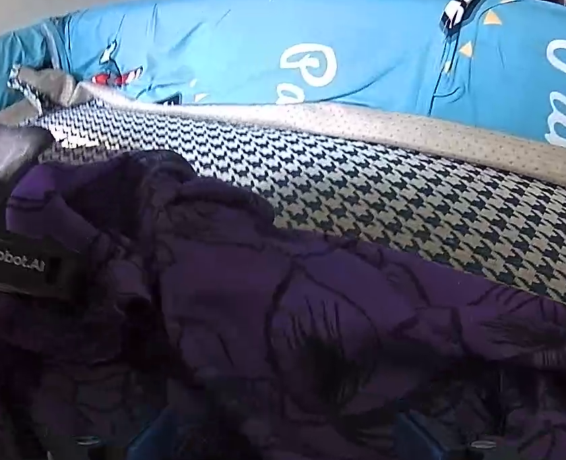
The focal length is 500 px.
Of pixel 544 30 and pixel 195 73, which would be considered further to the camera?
pixel 195 73

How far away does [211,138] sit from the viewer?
0.591m

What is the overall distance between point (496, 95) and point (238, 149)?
28.2cm

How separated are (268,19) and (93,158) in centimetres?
28.1

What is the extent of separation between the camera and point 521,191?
418mm

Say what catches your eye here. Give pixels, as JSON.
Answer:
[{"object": "crumpled purple garment", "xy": [348, 317]}]

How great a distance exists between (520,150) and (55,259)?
0.421 metres

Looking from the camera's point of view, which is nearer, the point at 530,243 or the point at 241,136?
the point at 530,243

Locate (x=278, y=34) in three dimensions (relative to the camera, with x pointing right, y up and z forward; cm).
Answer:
(-0.5, 24.8, 60.3)

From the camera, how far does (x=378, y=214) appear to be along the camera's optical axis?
1.327 ft

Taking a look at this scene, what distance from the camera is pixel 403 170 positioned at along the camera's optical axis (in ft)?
1.529

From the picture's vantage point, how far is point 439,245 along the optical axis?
36.0cm

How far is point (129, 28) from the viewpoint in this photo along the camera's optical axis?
759mm

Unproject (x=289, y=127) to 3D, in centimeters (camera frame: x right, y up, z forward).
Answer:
(0.8, 12.2, 59.1)

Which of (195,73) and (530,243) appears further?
(195,73)

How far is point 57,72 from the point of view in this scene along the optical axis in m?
0.817

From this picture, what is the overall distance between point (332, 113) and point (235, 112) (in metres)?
0.135

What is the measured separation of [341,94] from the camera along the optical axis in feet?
1.846
